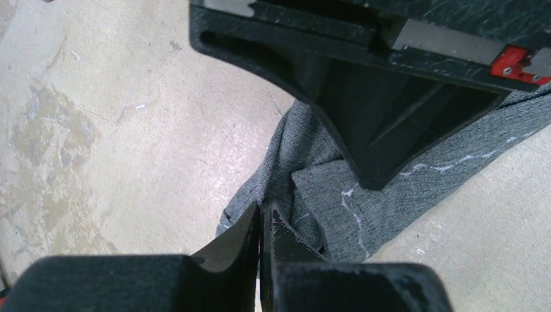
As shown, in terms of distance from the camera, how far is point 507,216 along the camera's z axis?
0.16 metres

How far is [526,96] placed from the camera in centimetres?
13.9

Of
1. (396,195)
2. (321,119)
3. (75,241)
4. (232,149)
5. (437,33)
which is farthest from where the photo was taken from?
(75,241)

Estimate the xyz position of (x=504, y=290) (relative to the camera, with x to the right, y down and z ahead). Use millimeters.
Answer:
(133, 78, 163)

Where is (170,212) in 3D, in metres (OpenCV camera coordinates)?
(-0.084, 0.041, 0.215)

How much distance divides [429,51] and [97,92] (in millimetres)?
239

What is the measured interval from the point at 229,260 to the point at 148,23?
199 mm

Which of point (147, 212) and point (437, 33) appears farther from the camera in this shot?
point (147, 212)

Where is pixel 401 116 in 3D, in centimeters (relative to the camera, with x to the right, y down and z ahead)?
(4.5, -1.6, 10.2)

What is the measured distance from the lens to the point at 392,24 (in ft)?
0.23

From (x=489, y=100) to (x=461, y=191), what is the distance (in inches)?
3.54

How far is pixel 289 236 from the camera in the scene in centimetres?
9.7

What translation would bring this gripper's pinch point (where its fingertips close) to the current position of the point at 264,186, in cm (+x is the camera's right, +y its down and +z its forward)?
(-0.1, -0.9, 0.9)

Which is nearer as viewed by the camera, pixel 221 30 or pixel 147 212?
pixel 221 30

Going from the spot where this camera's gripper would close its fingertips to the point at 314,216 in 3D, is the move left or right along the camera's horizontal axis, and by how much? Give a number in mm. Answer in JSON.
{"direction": "right", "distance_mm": 27}

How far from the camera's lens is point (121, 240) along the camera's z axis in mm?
230

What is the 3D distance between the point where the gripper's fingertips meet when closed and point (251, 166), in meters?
0.05

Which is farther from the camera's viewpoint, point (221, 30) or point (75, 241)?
point (75, 241)

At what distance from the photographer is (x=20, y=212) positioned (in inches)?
10.07

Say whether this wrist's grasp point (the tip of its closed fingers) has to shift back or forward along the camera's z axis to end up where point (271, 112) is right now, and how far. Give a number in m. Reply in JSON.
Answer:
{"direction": "forward", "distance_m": 0.039}

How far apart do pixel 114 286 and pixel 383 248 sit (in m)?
0.17

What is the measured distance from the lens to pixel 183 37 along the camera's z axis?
198 mm

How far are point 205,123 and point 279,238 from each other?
0.13m

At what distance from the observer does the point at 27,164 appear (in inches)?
9.75

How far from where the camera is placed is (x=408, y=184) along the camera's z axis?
152 mm

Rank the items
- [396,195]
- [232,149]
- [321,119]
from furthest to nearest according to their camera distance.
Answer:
[232,149], [396,195], [321,119]

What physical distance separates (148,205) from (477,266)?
23.1cm
